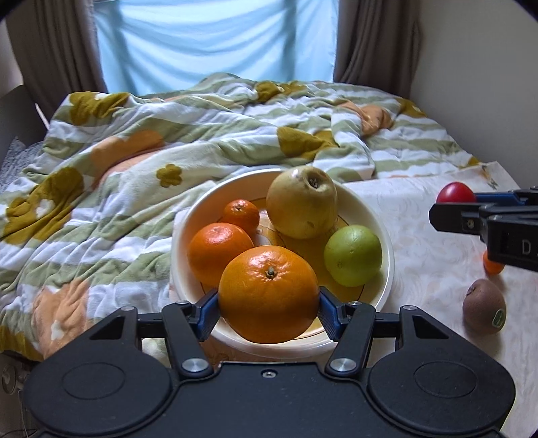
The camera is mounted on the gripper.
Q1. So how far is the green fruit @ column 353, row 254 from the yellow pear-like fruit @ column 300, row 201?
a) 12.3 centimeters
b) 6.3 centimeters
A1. b)

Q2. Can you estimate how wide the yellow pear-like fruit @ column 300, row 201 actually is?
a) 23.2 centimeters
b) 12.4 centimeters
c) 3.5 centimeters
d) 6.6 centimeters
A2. d)

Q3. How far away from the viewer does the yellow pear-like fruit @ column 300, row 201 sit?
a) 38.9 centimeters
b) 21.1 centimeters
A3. b)

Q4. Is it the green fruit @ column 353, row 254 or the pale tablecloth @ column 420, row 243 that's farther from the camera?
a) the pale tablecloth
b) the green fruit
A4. a)

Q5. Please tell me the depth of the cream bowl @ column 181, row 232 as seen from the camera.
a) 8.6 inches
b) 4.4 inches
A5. a)

